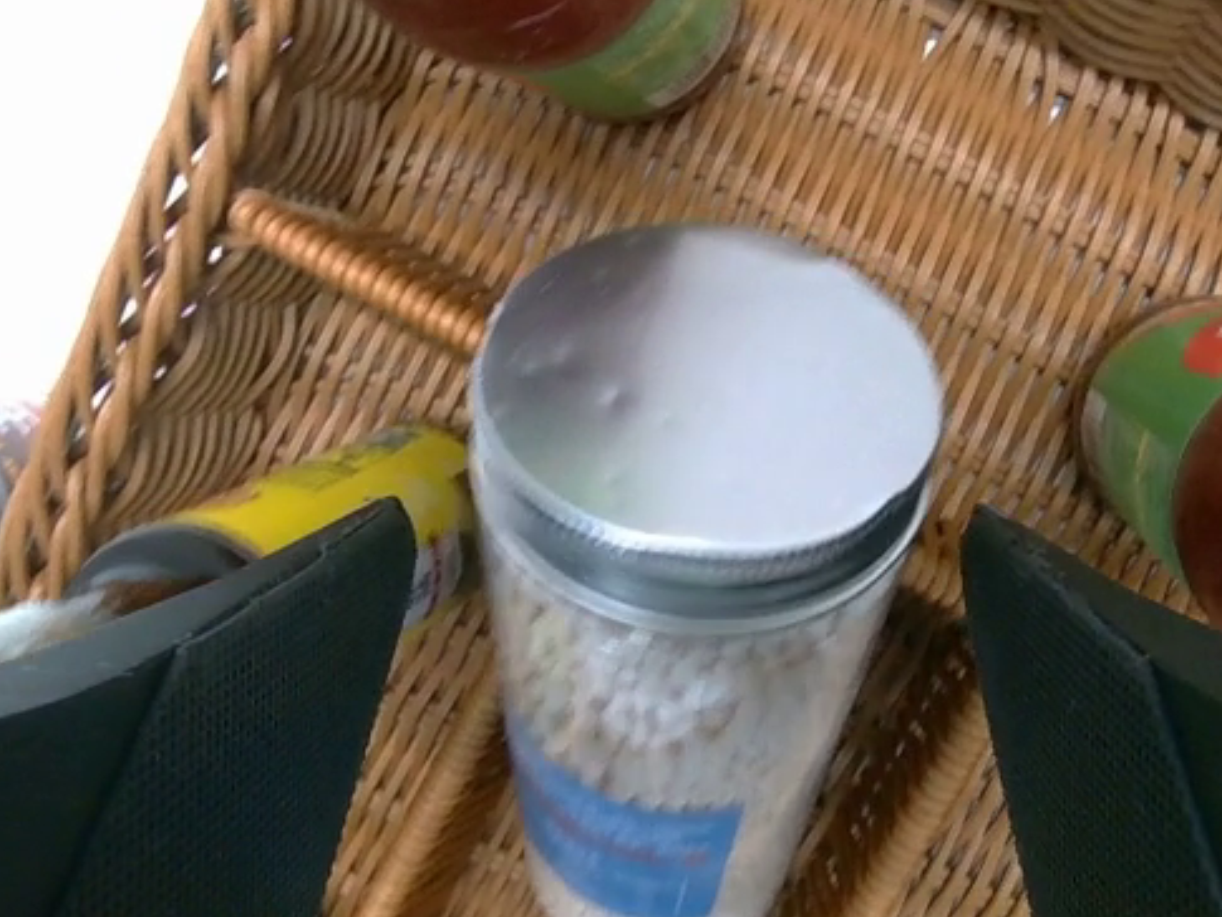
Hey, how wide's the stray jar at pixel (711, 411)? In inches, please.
2.2 inches
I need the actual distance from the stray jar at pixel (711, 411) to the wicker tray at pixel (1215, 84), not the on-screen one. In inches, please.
5.7 inches
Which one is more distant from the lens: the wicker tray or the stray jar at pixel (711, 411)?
the wicker tray
